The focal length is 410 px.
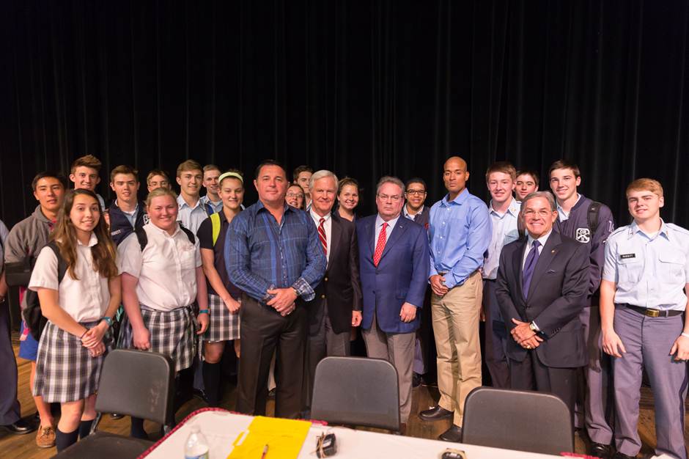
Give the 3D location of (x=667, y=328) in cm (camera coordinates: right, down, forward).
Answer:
(186, 57, 235)

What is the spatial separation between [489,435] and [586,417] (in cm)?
162

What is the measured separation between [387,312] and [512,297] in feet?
2.66

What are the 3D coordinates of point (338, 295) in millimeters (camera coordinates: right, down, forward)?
(-44, 460, 2852)

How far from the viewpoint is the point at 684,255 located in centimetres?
236

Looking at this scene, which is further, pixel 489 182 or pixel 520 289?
pixel 489 182

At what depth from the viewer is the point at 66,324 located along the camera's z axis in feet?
7.01

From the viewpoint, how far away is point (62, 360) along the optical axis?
217 centimetres

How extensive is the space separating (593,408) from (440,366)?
1004mm

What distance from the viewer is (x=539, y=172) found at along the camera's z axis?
4.07m

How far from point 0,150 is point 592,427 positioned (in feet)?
23.6

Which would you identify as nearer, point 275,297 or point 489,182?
point 275,297

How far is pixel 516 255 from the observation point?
2518mm

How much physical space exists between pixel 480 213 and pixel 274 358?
203 centimetres

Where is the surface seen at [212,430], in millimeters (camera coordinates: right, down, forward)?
(-489, 747, 1510)

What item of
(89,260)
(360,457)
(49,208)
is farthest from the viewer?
(49,208)

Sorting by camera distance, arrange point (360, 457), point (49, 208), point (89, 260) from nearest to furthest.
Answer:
1. point (360, 457)
2. point (89, 260)
3. point (49, 208)

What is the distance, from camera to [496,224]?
3.13 metres

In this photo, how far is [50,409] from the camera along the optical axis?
9.21 ft

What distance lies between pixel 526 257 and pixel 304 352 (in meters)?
1.52

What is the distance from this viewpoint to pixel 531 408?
158 cm

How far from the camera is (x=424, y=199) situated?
389cm

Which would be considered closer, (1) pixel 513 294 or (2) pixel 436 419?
(1) pixel 513 294
